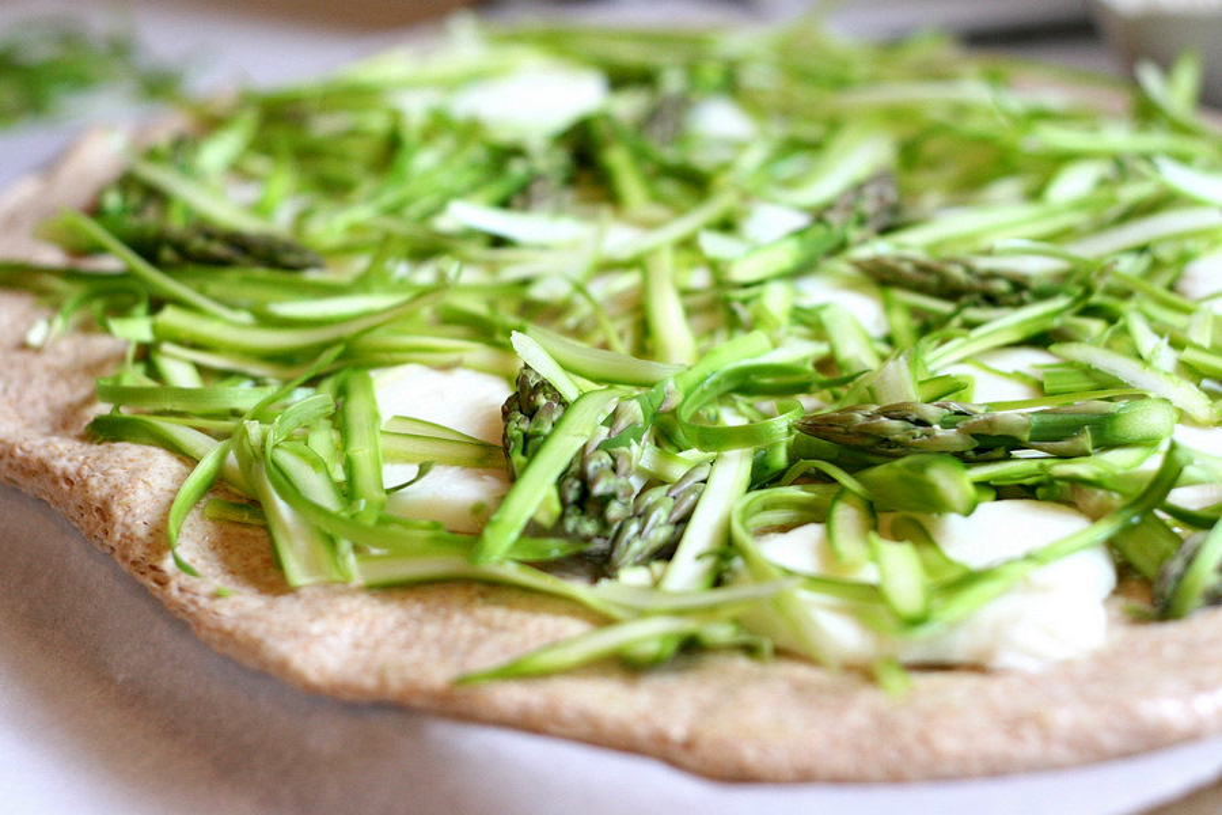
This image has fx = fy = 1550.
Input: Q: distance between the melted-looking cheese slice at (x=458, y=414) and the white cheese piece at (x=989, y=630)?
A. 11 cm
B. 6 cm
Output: A
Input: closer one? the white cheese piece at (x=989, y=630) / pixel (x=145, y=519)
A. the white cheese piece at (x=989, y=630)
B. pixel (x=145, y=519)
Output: A
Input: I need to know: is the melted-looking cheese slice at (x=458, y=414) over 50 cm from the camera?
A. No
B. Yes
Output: A
